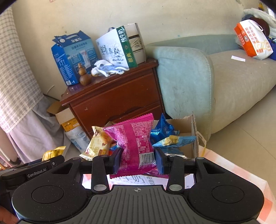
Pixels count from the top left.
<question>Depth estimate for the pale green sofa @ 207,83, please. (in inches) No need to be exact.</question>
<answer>roughly 14 inches</answer>
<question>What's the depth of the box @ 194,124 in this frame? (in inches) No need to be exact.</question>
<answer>roughly 12 inches</answer>
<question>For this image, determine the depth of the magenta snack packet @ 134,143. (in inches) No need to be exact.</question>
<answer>roughly 5 inches</answer>
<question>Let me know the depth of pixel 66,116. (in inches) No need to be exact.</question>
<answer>roughly 26 inches</answer>
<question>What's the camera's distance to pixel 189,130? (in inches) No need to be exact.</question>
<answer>roughly 15 inches</answer>
